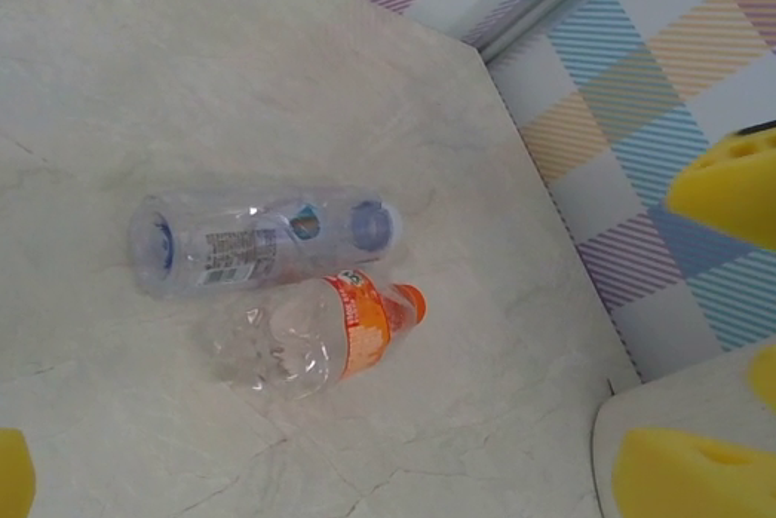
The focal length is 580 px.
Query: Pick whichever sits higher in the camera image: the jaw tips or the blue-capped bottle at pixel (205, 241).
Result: The blue-capped bottle at pixel (205, 241)
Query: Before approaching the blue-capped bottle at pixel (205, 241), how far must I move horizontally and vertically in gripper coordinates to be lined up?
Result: 5.2 centimeters left and 4.6 centimeters down
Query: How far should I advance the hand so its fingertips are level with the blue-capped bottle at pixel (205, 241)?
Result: About 17.3 centimeters
